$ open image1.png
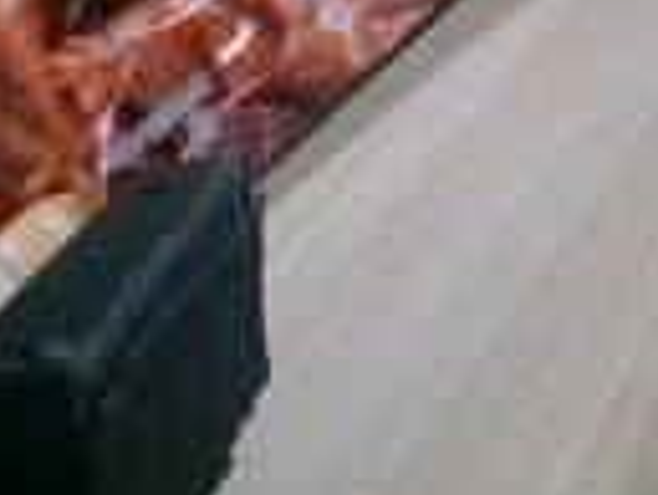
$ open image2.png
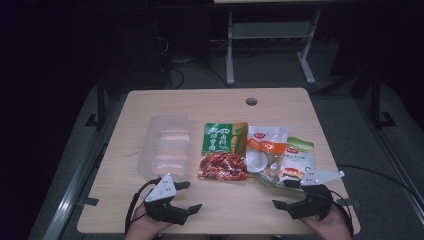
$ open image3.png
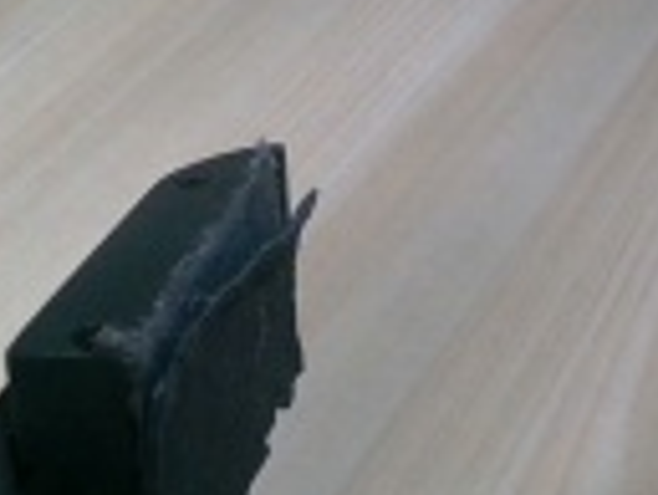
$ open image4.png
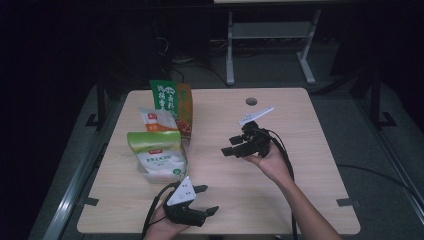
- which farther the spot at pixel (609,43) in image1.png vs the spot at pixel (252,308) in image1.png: the spot at pixel (609,43) in image1.png
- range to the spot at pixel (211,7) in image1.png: 225 millimetres
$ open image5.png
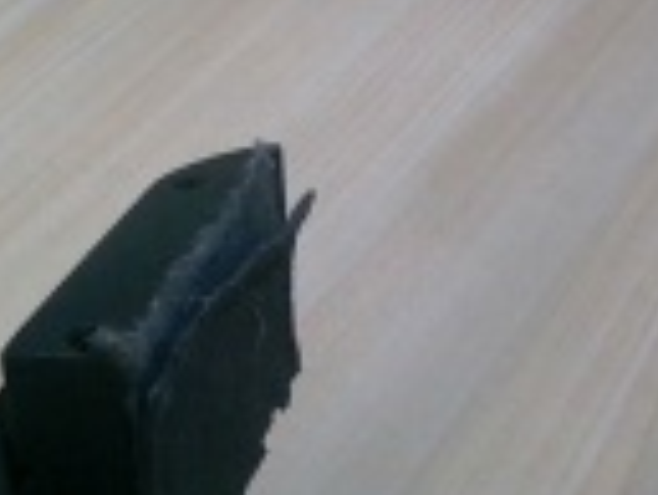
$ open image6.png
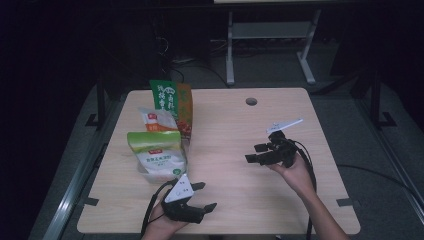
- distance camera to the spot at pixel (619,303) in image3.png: 177 millimetres
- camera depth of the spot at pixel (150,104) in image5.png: 215 millimetres
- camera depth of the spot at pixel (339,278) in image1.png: 203 millimetres
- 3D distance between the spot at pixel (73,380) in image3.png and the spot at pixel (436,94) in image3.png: 145 millimetres
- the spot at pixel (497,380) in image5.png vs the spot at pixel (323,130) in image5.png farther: the spot at pixel (323,130) in image5.png
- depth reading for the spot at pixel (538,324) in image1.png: 194 millimetres
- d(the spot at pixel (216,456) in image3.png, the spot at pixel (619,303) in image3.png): 109 millimetres
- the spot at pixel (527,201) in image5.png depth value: 194 millimetres
